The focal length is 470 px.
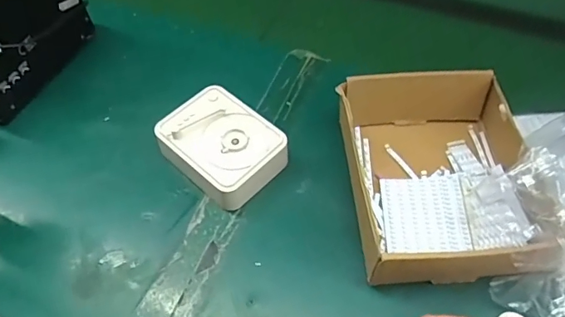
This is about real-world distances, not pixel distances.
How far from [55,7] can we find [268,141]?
1.053ft

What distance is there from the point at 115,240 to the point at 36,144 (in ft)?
0.567

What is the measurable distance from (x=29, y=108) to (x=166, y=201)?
22.7 centimetres

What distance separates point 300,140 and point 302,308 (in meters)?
0.201

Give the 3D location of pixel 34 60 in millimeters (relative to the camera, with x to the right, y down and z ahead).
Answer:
(-305, -121, 580)

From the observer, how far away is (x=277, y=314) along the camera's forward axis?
447 mm

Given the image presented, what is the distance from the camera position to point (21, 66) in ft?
1.859

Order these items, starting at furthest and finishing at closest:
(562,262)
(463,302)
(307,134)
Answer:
(307,134) > (463,302) > (562,262)

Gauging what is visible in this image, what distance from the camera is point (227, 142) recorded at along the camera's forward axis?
0.506 meters

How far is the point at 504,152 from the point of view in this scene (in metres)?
0.517

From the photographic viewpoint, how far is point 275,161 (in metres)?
0.532

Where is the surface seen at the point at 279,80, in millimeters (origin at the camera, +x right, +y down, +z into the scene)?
(-4, -102, 612)

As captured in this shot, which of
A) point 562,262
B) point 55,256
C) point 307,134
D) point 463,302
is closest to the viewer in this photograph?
point 562,262

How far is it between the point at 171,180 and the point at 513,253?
0.353 meters

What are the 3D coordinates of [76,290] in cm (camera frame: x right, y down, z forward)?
(-20.5, 13.1, 46.8)

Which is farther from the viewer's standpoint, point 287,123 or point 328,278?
point 287,123

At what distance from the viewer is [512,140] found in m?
0.497

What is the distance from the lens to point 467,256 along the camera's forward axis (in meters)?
0.401

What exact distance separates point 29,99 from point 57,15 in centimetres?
11.0

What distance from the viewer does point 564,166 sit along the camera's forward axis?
0.440m

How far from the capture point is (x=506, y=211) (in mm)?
454

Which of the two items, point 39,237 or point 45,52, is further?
point 45,52

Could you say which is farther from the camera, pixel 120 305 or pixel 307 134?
pixel 307 134
